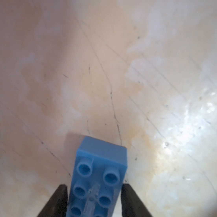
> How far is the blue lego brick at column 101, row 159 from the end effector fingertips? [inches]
1.3 inches away.
